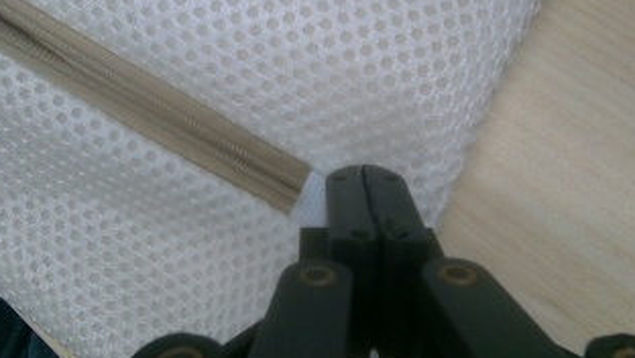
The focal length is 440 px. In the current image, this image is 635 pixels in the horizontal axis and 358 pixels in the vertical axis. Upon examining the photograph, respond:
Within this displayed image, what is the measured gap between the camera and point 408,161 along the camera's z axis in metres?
0.108

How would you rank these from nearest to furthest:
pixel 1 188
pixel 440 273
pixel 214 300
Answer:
pixel 440 273 < pixel 214 300 < pixel 1 188

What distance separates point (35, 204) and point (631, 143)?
154 millimetres

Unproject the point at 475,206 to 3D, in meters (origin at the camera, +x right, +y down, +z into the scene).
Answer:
(0.039, 0.007, 0.111)

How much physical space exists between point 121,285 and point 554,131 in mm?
112

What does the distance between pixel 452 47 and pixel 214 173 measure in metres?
0.067

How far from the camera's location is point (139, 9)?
0.116m

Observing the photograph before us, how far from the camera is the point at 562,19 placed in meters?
0.109

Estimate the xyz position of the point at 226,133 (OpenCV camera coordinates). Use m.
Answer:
(-0.022, -0.011, 0.106)

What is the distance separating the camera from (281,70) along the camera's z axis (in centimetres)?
11.4

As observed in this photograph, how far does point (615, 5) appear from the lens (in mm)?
107

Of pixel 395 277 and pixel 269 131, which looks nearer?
pixel 395 277

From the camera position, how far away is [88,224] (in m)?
0.119

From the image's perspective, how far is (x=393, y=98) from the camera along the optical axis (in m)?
0.111

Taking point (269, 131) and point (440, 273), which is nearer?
point (440, 273)

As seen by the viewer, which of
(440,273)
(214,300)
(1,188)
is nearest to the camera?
(440,273)

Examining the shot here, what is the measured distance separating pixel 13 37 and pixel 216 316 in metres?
0.096

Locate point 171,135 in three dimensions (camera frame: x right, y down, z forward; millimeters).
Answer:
(-38, -11, 114)

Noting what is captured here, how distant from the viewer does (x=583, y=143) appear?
107 millimetres

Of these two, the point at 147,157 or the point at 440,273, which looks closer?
the point at 440,273

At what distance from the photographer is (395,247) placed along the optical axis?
0.224 feet

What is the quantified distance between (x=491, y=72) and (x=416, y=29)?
0.071 ft
